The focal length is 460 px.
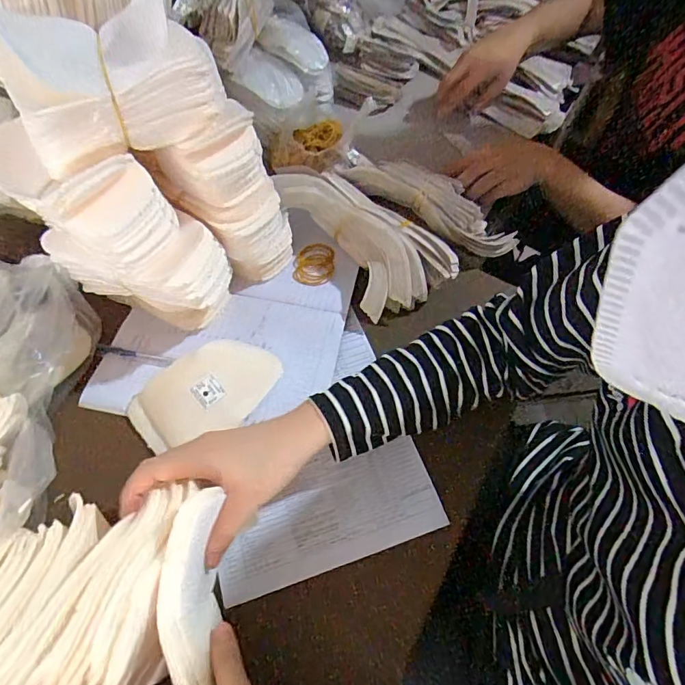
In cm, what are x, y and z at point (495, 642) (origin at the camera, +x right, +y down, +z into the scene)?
(14.0, 27.6, 42.1)

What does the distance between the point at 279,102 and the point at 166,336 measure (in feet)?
1.189

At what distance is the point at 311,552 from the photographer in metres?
0.407

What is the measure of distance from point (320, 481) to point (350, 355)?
0.145m

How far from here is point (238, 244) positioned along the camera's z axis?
0.486m

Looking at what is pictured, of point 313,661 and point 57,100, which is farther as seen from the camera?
point 313,661

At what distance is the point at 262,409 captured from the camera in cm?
47.5

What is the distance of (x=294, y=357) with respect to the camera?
51.7 cm

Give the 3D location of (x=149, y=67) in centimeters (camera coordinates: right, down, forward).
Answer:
(-14.1, -20.1, 33.5)

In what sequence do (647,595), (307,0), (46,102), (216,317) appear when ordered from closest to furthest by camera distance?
(647,595)
(46,102)
(216,317)
(307,0)

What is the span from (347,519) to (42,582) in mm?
237

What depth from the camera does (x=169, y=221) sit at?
1.322ft

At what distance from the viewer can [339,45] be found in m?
0.832

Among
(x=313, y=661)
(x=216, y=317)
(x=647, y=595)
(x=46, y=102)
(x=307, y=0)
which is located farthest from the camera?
(x=307, y=0)

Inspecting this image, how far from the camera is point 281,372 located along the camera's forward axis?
0.503 m

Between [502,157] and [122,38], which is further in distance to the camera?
[502,157]

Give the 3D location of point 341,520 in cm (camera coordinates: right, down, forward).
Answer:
(-0.1, 16.4, 42.3)

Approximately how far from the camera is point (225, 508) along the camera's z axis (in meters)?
0.355

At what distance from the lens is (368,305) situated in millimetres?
521

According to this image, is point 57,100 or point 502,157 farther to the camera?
point 502,157

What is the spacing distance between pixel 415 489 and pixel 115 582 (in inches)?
10.14

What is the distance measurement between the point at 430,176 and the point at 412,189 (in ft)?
0.127

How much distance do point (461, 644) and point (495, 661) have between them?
0.105 feet
